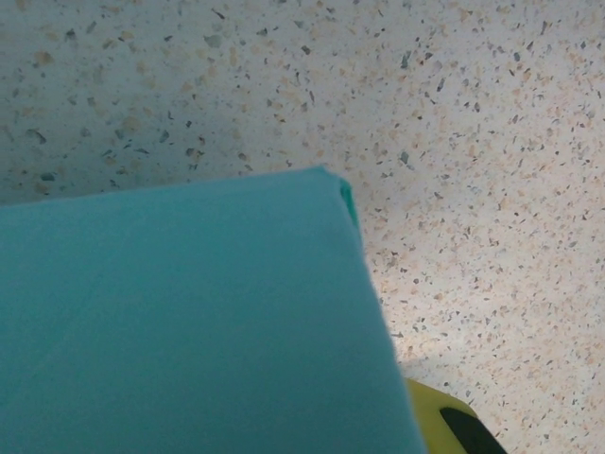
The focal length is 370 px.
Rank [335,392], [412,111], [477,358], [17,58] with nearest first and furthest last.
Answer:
1. [335,392]
2. [17,58]
3. [412,111]
4. [477,358]

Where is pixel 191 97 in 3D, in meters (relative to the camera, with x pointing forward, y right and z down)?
(0.105, -0.032, -0.038)

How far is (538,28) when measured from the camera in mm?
136

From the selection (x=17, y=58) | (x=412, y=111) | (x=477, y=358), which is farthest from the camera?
(x=477, y=358)

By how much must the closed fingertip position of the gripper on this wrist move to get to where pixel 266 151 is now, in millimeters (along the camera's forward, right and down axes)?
(21, -13, -59)

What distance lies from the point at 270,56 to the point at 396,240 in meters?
0.075

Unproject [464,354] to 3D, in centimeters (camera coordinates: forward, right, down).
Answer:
(15.9, 6.9, 5.3)

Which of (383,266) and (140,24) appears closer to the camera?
(140,24)

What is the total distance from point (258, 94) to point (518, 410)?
0.613 feet

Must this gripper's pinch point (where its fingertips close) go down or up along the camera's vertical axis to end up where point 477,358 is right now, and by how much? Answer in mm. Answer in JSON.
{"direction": "down", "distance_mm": 22}

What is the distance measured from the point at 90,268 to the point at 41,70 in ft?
0.188

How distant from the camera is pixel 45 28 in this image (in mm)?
91

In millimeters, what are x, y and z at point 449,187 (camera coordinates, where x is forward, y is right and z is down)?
(139, 55, -16)

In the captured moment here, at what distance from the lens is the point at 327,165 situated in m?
0.121

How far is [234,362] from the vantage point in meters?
0.062

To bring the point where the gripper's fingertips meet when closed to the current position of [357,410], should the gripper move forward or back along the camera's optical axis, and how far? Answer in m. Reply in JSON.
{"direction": "back", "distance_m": 0.034}

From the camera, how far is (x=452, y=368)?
0.519ft

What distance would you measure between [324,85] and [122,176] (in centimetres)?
6.6

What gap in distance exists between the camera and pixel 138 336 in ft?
0.209

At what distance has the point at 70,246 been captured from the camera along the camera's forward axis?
0.076m

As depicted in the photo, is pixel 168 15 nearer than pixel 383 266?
Yes

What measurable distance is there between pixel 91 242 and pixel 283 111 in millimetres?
66

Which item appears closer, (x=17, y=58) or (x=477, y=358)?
(x=17, y=58)

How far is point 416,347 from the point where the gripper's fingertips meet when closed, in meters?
0.073

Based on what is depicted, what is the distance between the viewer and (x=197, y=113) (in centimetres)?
10.6

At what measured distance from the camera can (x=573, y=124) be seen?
15.1 centimetres

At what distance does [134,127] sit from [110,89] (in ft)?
0.036
